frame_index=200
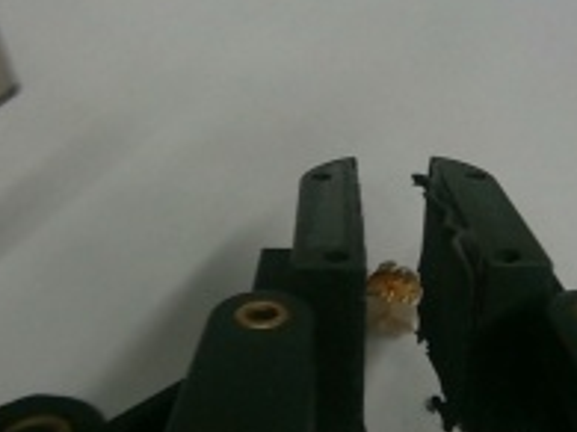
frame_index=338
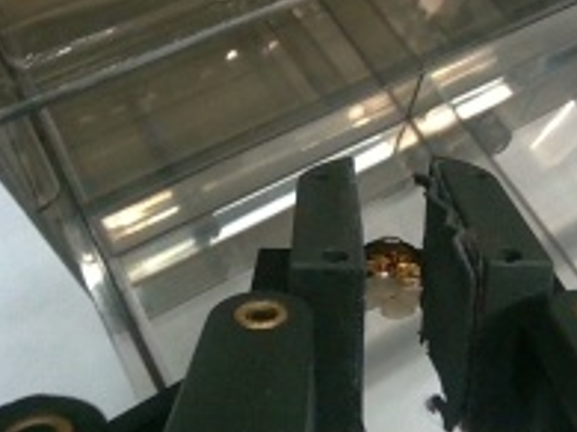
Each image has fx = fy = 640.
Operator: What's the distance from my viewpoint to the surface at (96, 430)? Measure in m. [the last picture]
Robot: 0.062 m.
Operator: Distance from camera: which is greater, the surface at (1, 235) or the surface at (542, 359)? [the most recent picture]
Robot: The surface at (1, 235).
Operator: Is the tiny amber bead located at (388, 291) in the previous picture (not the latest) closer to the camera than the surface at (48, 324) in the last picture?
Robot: Yes.
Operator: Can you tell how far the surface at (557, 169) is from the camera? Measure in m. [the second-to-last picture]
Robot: 0.150 m.
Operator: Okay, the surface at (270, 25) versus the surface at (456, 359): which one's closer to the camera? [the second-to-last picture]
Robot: The surface at (456, 359).
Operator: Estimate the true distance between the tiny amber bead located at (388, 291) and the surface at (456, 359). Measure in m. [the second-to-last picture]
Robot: 0.027 m.
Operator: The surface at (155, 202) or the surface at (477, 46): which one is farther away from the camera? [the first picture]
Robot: The surface at (477, 46).
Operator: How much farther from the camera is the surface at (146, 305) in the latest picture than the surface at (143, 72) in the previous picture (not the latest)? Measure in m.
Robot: 0.044 m.
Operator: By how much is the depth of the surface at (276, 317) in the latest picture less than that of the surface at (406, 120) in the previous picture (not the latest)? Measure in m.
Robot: 0.081 m.
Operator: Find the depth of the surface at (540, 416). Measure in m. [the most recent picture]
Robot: 0.074 m.
